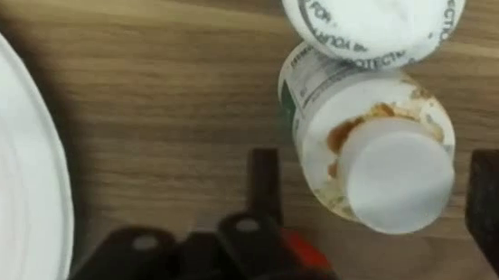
gripper opening for the small cap at (394, 175): 3cm
distance from camera to the small cap at (394, 175): 16cm
